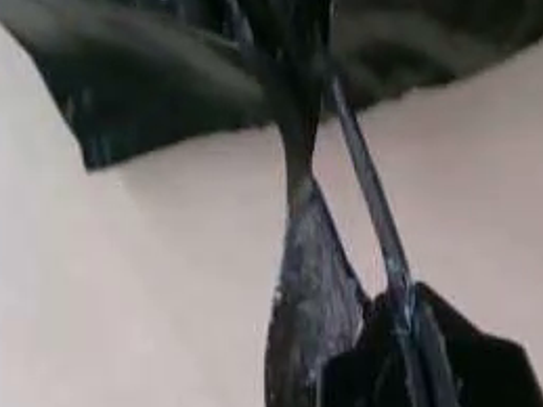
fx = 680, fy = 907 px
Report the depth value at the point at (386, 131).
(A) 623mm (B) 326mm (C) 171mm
B
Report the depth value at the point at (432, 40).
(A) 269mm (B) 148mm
A
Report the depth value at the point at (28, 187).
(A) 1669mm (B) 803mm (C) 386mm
C
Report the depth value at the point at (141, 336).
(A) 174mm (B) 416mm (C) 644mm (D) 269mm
B
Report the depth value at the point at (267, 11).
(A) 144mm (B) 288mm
A
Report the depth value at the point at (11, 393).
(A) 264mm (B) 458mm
B
